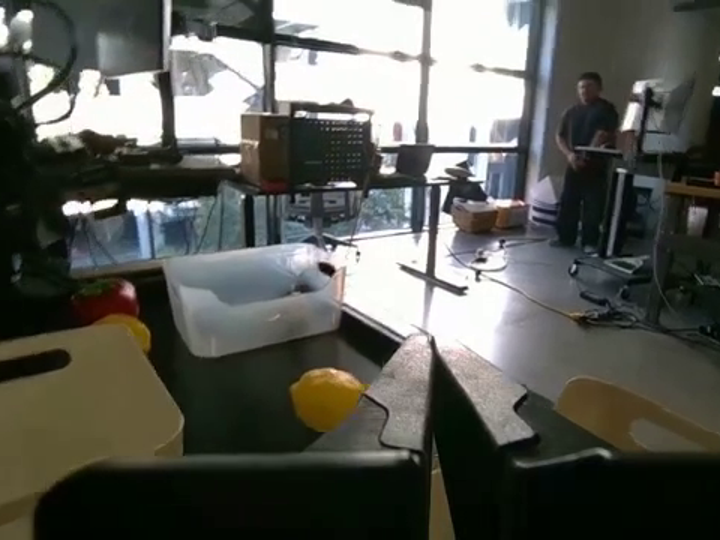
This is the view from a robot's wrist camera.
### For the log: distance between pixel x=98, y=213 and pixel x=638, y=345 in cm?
270 centimeters

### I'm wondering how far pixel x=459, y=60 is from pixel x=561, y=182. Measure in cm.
182 centimeters

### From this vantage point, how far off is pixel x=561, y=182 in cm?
532 centimeters

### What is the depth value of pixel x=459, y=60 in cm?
455 centimeters

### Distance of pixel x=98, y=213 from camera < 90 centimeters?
yes

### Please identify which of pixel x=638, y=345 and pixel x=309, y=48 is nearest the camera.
pixel x=638, y=345

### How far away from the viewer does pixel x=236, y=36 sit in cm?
326 centimeters

